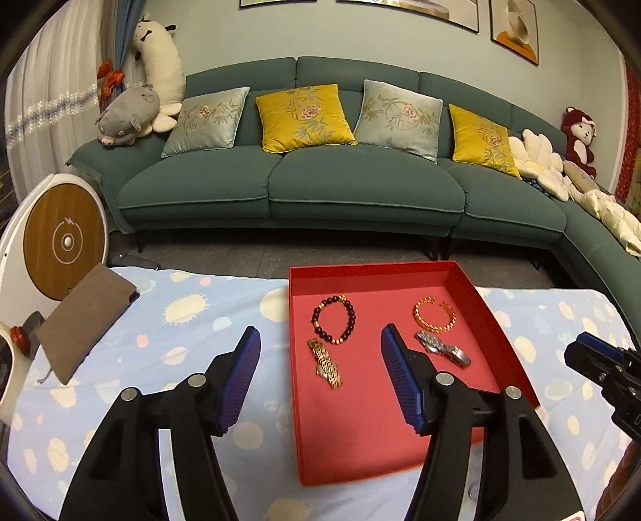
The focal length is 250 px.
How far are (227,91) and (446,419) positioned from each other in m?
1.423

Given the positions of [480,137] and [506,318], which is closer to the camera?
[506,318]

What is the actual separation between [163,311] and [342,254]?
82.7cm

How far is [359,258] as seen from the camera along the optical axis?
1.031 metres

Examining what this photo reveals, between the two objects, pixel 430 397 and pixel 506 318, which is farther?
pixel 506 318

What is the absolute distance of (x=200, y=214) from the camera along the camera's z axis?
0.804m

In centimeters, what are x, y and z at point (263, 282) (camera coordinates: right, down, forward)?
(-8.3, 1.8, 34.4)

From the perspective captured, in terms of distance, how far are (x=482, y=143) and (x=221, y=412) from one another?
4.559 feet

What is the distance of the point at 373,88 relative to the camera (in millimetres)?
985

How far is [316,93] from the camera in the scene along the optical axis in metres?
0.978

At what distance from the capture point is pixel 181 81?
1.028 m

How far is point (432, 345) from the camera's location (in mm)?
264

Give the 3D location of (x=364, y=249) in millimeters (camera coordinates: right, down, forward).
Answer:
(186, -87, 1076)

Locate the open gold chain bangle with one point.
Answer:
[434,316]

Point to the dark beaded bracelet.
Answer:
[333, 319]

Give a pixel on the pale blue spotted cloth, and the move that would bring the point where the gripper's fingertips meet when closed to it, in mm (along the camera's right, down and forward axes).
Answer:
(168, 321), offset (-203, 34, 149)

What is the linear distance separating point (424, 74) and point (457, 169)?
711 mm

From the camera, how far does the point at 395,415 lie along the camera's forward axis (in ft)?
0.679

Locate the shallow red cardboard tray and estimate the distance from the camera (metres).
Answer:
(380, 414), 0.209 metres

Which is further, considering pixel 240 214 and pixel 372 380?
pixel 240 214

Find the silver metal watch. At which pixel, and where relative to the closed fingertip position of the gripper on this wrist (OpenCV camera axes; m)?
(442, 349), offset (0.142, 0.059, 0.126)

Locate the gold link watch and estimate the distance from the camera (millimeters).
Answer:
(324,364), 244 millimeters

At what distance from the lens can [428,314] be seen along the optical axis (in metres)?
0.307
